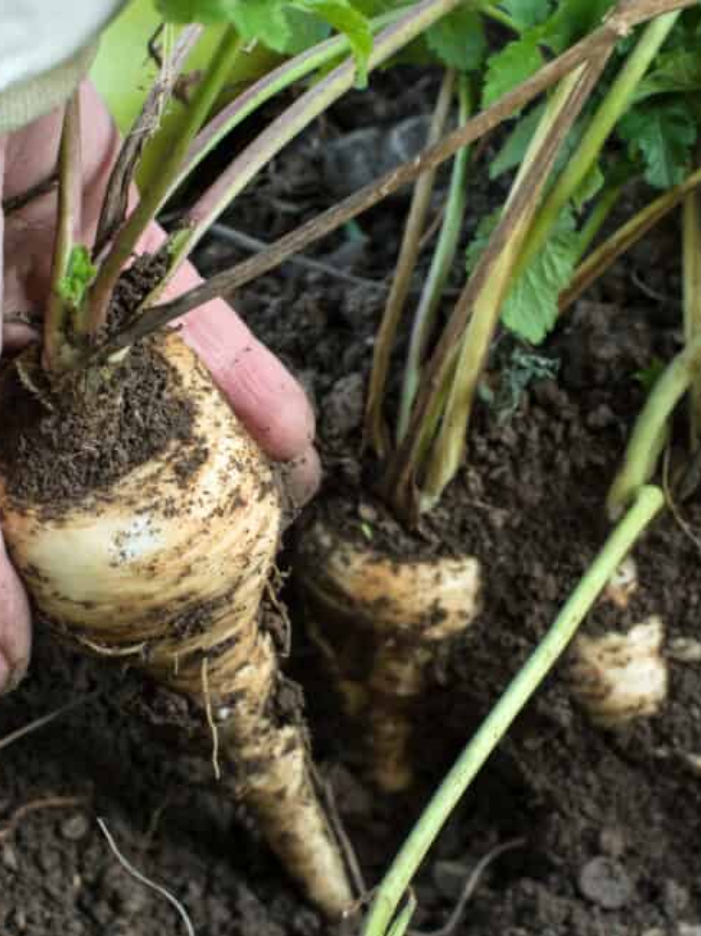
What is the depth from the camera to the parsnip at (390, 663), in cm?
67.0
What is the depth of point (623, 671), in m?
0.666
